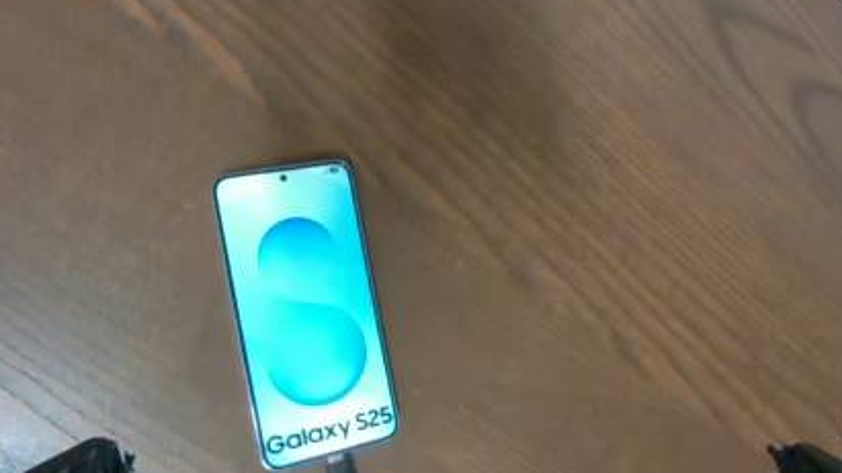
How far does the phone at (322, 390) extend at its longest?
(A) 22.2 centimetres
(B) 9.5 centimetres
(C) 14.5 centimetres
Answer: (C) 14.5 centimetres
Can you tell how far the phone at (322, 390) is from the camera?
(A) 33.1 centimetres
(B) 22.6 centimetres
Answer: (A) 33.1 centimetres
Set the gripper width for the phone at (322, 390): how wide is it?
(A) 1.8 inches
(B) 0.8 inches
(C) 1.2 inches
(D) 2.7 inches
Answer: (D) 2.7 inches
